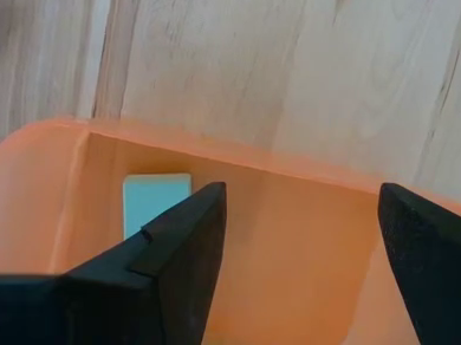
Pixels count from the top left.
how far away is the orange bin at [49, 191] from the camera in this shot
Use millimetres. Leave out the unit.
179
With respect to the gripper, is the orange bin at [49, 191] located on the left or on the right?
left
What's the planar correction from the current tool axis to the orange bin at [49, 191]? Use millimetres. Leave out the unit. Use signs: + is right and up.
-116, -30
